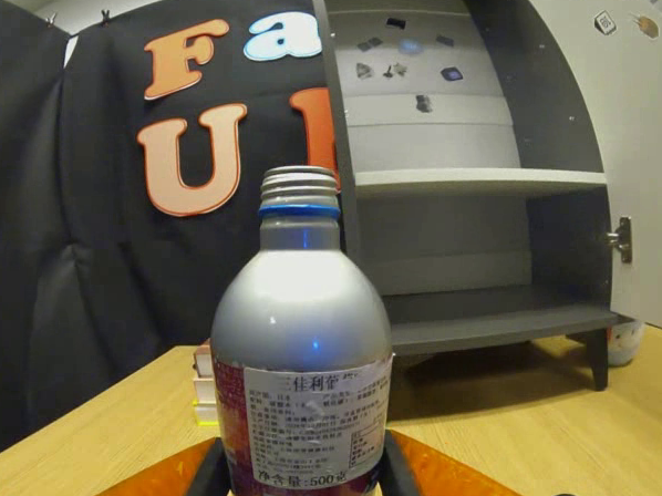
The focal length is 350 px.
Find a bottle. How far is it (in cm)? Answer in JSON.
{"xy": [300, 334], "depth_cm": 9.4}
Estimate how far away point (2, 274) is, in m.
0.642
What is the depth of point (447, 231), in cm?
60.2
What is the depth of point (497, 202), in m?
0.582
